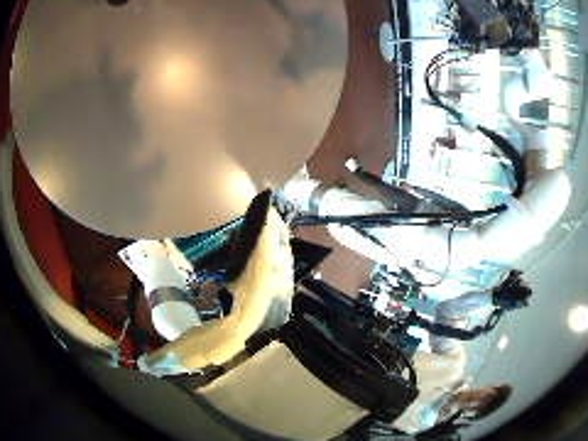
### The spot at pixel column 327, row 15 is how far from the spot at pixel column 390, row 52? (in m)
2.561 meters

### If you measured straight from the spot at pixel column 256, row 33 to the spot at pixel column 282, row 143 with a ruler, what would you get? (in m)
0.262 meters

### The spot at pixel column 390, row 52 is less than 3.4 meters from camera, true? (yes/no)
Yes

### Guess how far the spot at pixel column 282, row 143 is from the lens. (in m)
0.424 meters

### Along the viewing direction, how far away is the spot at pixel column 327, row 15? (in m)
0.283 meters

